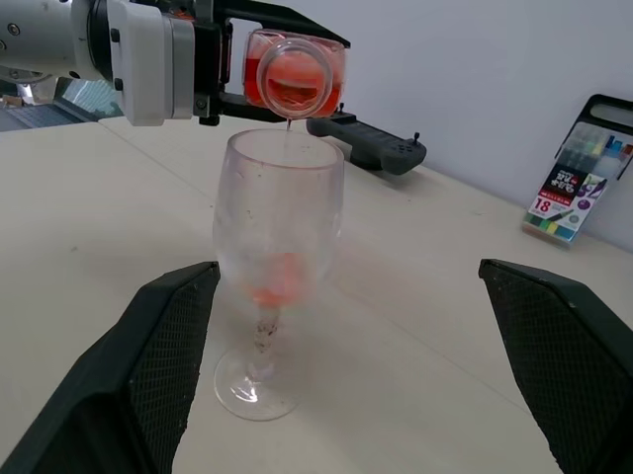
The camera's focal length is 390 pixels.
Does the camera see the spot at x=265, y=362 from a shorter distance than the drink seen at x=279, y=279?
no

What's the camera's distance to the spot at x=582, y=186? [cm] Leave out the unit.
49.3

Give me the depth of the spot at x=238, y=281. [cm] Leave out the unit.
20.1

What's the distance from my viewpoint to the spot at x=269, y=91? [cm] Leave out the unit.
19.8

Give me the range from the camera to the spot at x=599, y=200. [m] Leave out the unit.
0.536

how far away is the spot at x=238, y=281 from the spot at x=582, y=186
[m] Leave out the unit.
0.490

